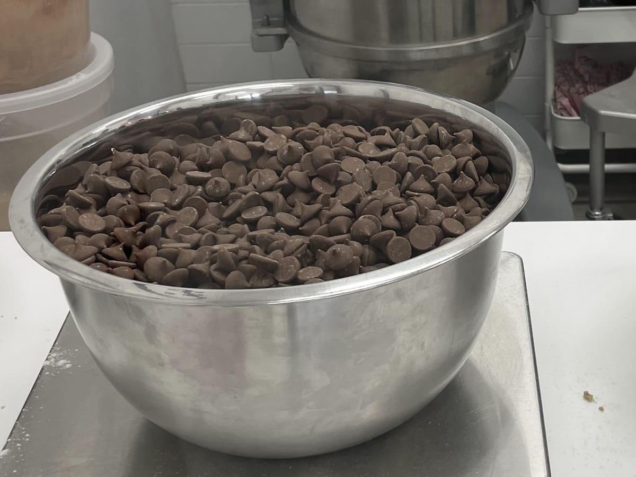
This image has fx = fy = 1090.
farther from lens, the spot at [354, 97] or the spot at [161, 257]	The spot at [354, 97].
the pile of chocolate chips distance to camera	660mm.
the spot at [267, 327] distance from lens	548mm.
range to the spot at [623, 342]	705mm.
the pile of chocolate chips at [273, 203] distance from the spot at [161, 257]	88mm.
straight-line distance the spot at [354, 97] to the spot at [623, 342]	240mm.
